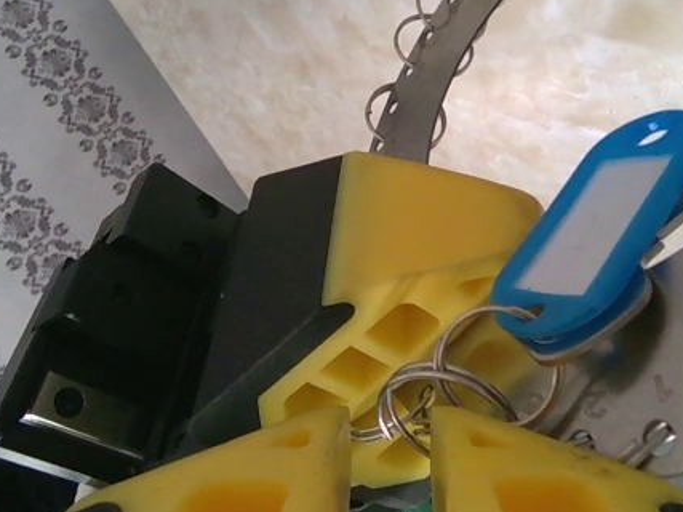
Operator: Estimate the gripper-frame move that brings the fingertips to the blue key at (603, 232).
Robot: right 3.0cm, then up 3.0cm, then forward 0.8cm
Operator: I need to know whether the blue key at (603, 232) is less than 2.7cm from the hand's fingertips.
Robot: no
